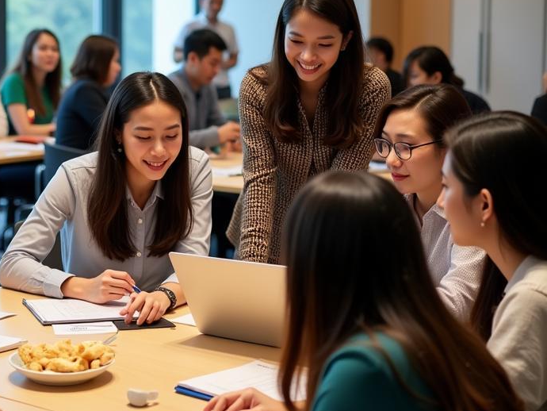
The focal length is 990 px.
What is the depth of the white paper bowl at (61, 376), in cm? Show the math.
Edge pixels: (9, 363), (109, 371)
True span ≈ 18.8 cm
Span in pixels = √((109 - 9)² + (371 - 363)²) = 100 px
Depth = focal length · true span / span in pixels = 990 · 18.8 / 100 = 186.1 cm
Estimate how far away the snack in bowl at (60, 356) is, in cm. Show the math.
Edge pixels: (19, 358), (114, 353)
True span ≈ 18.4 cm
Span in pixels = √((114 - 19)² + (358 - 353)²) = 95 px
Depth = focal length · true span / span in pixels = 990 · 18.4 / 95 = 191.7 cm
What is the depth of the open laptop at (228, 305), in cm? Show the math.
Edge pixels: (174, 270), (285, 270)
True span ≈ 23.3 cm
Span in pixels = 285 - 174 = 111 px
Depth = focal length · true span / span in pixels = 990 · 23.3 / 111 = 207.8 cm
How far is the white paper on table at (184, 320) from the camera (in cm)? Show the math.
Edge pixels: (168, 319), (195, 322)
True span ≈ 6.6 cm
Span in pixels = √((195 - 168)² + (322 - 319)²) = 27 px
Depth = focal length · true span / span in pixels = 990 · 6.6 / 27 = 242.0 cm
